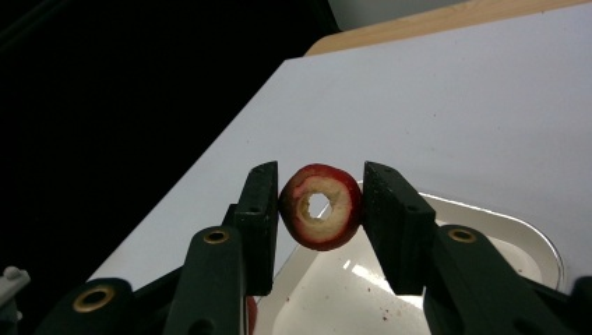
From the camera, how far is the tray seen at (503, 236)?
Answer:
17.2 centimeters
From the camera, how far is the spot at (379, 183)?
Answer:
8.6 centimeters
From the camera, how far is the spot at (587, 95)?
Answer:
20.4 centimeters
From the camera, how far is the spot at (356, 137)?
Answer:
31.6 centimeters
From the camera, how far is the spot at (377, 151)?
Answer:
28.4 centimeters
From the camera, how far is the spot at (560, 264)?
Answer:
13.9 centimeters
Which is closer: the spot at (316, 257), the spot at (426, 91)?
Answer:
The spot at (316, 257)
Compute the norm of the vector from the spot at (426, 91) to the tray seen at (503, 236).
Answer:
17.3 centimeters
